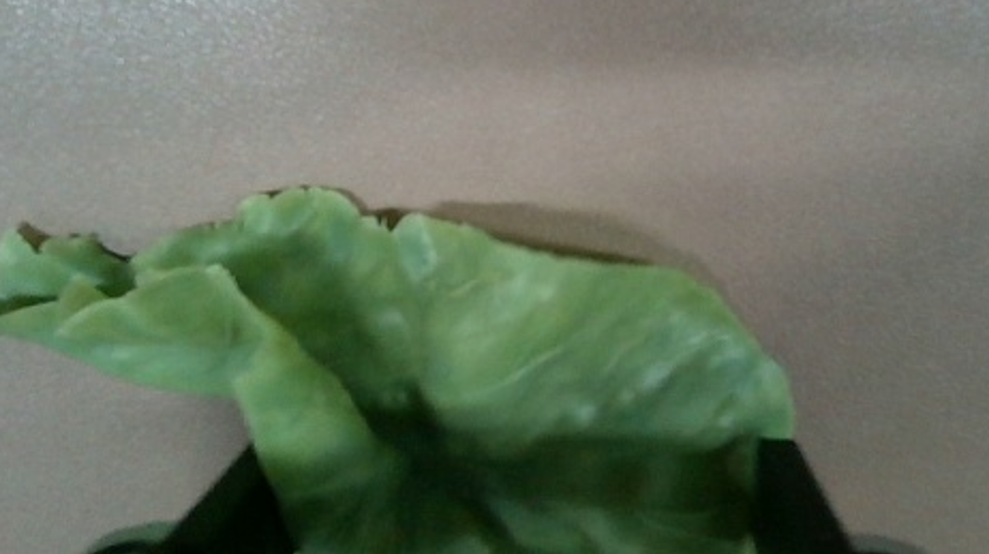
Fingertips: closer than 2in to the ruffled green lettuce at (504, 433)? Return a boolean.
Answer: True
